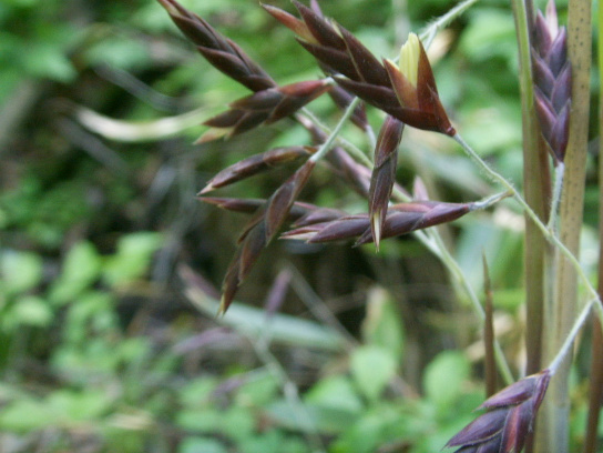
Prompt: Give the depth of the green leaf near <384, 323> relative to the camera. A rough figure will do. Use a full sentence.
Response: The range from the camera to the green leaf near <384, 323> is 14 in.

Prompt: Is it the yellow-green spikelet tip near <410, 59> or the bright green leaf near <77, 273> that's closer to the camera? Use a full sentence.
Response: Between the yellow-green spikelet tip near <410, 59> and the bright green leaf near <77, 273>, the lens is nearest to the yellow-green spikelet tip.

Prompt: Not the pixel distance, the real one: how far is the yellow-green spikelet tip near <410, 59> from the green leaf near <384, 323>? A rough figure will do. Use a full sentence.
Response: In the real scene, the yellow-green spikelet tip near <410, 59> and the green leaf near <384, 323> are separated by 11 in, point to point.

